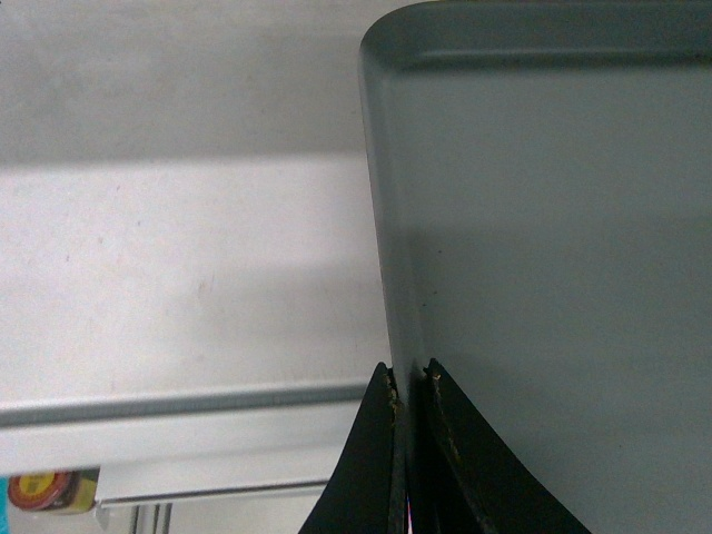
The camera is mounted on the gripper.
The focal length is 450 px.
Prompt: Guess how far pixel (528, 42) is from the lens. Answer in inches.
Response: 6.4in

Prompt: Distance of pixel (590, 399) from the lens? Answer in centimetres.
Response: 10.4cm

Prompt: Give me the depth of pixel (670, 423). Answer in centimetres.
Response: 10.5cm

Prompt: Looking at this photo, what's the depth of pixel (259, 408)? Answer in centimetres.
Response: 18.5cm

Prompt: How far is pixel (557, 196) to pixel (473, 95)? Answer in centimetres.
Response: 4.8cm

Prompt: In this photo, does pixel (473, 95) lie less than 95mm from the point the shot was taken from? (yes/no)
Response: No

